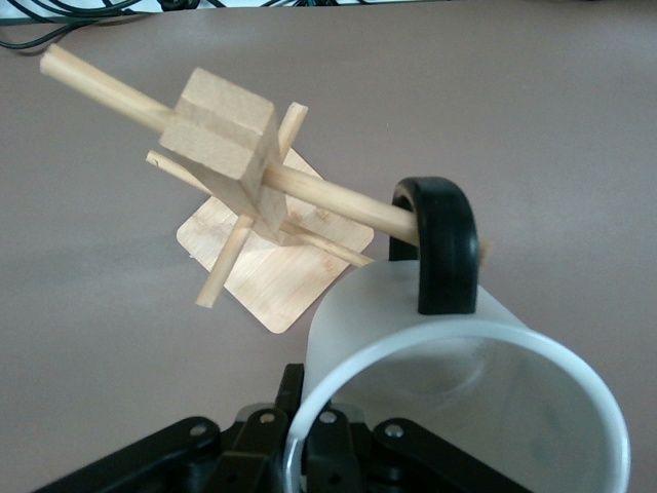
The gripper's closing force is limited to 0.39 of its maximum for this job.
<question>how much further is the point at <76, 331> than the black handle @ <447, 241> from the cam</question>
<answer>About 31.9cm.</answer>
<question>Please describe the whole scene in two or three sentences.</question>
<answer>A black gripper is at the bottom of the view, at the rim of a white mug with a black handle. Behind the mug, a wooden rack with several pegs stands on a plain greyish-brown surface, and one of its pegs reaches the mug's handle. Some dark cables are visible at the top edge.</answer>
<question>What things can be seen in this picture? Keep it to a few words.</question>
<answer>Mug, wooden rack, black gripper, cables, tabletop</answer>
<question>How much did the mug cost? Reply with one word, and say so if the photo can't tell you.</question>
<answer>Unknown</answer>
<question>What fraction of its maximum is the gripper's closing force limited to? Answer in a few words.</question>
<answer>0.39 of maximum</answer>
